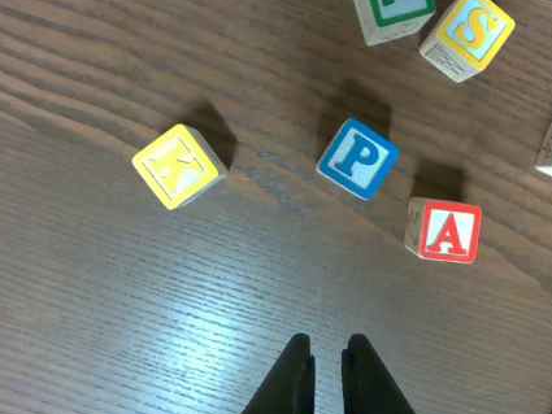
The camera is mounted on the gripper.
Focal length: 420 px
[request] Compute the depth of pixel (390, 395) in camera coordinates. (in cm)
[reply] 6.4 centimeters
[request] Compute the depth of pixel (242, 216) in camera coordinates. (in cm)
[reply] 23.5 centimeters
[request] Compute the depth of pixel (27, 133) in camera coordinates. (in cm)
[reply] 23.6 centimeters
